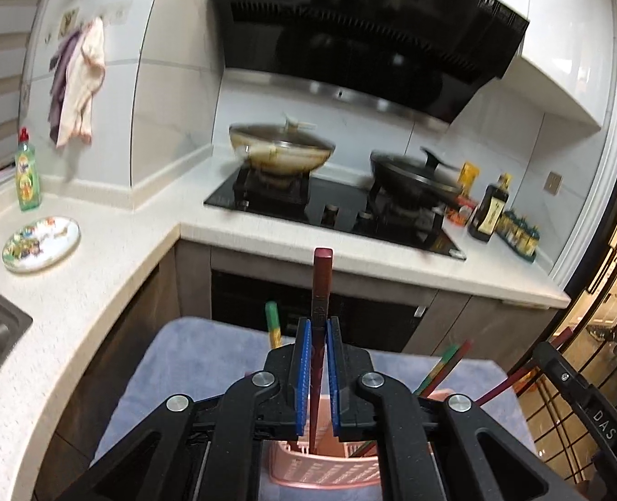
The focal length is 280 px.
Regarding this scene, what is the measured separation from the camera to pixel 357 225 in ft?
2.491

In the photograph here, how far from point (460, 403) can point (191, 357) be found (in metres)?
0.416

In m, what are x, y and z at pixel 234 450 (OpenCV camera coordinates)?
(-0.017, 0.045, 0.051)

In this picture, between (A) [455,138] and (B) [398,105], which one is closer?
(B) [398,105]

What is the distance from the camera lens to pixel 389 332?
30.43 inches

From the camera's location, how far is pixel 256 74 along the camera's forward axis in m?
0.867

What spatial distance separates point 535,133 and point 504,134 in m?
0.215

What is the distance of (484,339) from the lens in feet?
2.622

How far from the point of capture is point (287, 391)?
77 mm

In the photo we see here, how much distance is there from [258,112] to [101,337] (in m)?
0.959

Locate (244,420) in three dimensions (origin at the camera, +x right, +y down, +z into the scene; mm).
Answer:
(-17, 44, 61)

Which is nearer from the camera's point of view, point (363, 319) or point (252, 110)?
point (363, 319)

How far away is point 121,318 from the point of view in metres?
0.388

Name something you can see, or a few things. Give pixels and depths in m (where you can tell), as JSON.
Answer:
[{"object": "white L-shaped counter", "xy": [103, 275], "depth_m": 0.387}, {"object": "pink perforated utensil basket", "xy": [322, 469], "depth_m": 0.205}, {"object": "green soap bottle", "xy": [27, 175]}, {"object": "dark red chopstick", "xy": [321, 284]}, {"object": "patterned plate", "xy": [42, 243]}]

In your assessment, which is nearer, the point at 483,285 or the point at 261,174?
the point at 483,285

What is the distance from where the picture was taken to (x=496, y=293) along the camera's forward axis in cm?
67.3

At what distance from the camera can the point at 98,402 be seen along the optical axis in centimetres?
31.6

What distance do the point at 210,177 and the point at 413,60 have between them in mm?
782
